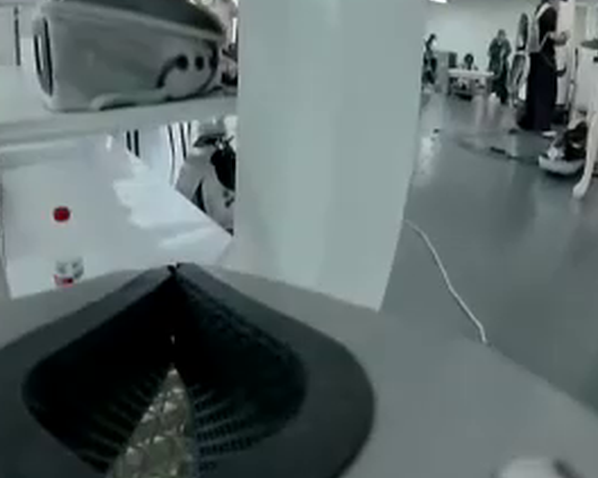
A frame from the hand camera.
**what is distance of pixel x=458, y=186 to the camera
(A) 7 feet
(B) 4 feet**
A

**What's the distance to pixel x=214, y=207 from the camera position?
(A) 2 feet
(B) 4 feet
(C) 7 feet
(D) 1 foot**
B

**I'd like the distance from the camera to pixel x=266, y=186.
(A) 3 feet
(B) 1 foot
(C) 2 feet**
C

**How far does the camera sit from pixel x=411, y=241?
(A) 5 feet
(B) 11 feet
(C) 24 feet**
A

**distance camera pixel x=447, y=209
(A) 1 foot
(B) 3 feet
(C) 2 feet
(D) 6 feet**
D

